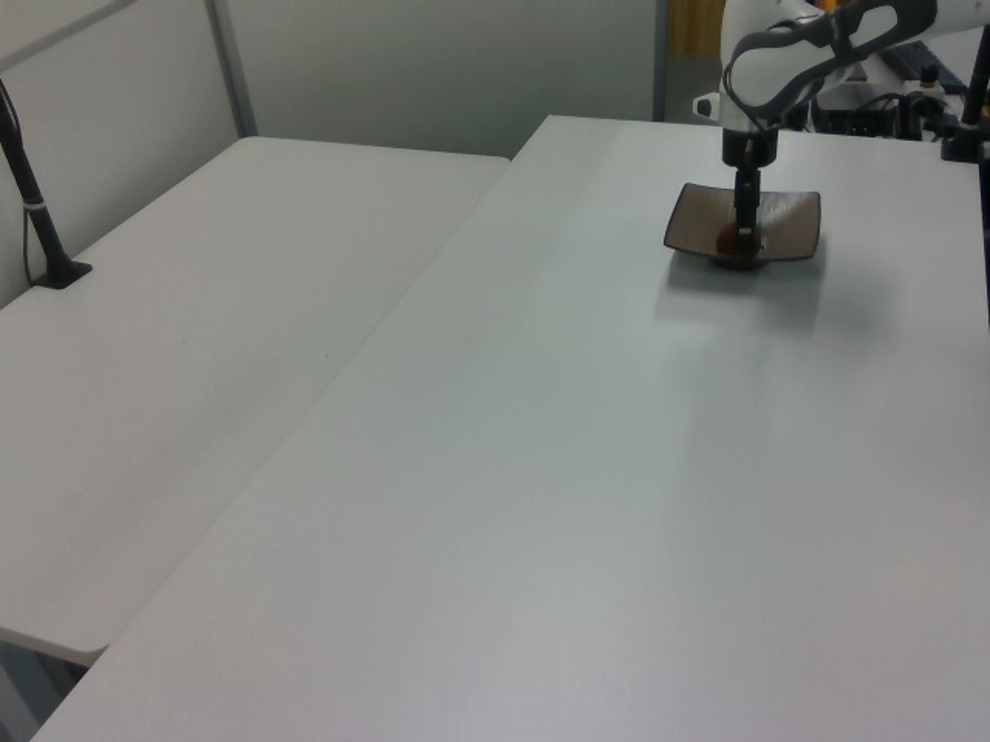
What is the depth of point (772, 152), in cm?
130.6
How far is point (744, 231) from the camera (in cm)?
134.4
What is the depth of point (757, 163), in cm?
130.4
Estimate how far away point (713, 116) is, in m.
1.317
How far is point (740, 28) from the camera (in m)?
1.210
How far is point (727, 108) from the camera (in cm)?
127.7
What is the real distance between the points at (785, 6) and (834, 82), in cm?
11.4
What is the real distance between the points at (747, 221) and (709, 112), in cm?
16.5
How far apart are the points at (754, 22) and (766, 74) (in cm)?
12.9
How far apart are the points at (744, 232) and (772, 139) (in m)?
0.132
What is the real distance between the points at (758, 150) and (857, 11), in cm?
28.7
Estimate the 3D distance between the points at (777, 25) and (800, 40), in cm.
13.5
